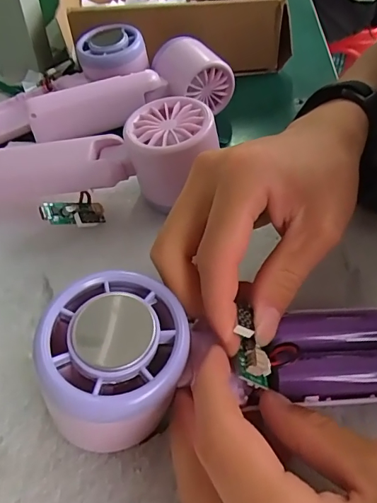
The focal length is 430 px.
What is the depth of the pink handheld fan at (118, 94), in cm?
35.5
